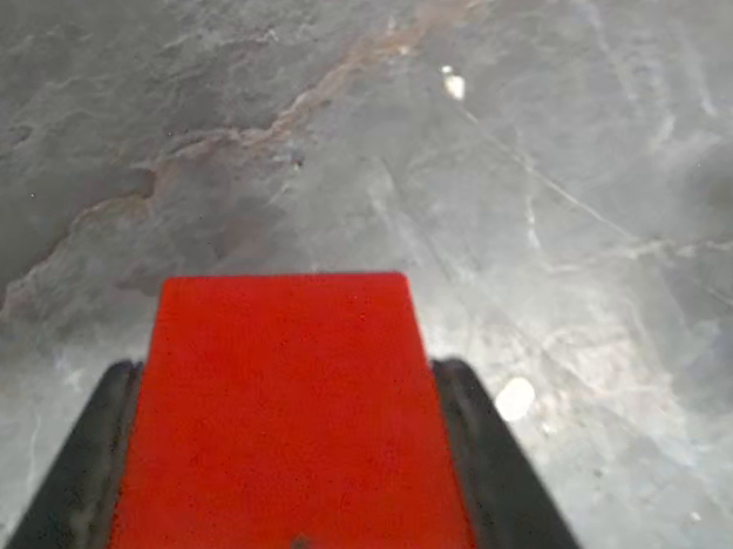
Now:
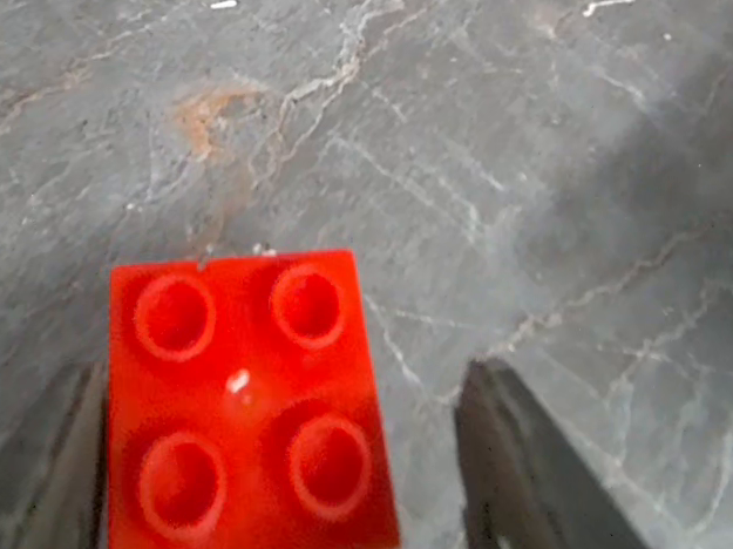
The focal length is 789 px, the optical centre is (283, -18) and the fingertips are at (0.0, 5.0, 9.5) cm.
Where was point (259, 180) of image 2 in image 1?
[478, 1]
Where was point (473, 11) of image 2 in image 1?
out of view
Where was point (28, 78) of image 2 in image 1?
out of view
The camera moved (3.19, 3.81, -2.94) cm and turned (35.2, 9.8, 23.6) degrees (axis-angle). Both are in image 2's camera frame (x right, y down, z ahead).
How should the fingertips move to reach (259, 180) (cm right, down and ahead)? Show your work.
Match in image 1: (478, 1)
Lens distortion: small
Corrected for the turn = (478, 1) rotated by (-35.2, -9.8, -23.6) degrees = (466, 466)
Parallax in y = 466 − 180 = 286 px
Pixels from centre = 466 − (-18) = 484 px
Depth = (focal length × move down − pixels from centre × move ahead) ÷ parallax = (789 × 3.81 − 484 × (-2.94)) ÷ 286 = (3006.09 − (-1422.96)) ÷ 286 = 4429.05 ÷ 286 = 15.5 cm
Right of the camera ≈ -0.5 cm
Down from the camera ≈ 3.6 cm
Offset = (right, down, depth) − fingertips = (-0.5, 3.6, 15.5) − (0.0, 5.0, 9.5) = (-0.5, -1.4, 6.0) cm
If I closed now, would that point be between the fingertips? no
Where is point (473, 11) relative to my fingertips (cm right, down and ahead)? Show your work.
Match in image 1: out of view, so can't triangulate
Estimated depth ≈ 18.0 cm
Right of the camera = (x − centre x) × depth ÷ focal length = (473 − 283) × 18.0 ÷ 789 = 4.3 cm
Down from the camera = (y − centre y) × depth ÷ focal length = (11 − (-18)) × 18.0 ÷ 789 = 0.7 cm
Offset = (right, down, depth) − fingertips = (4.3, 0.7, 18.0) − (0.0, 5.0, 9.5) = (4.3, -4.3, 8.5) cm
If I closed now, would that point be between the fingertips? no
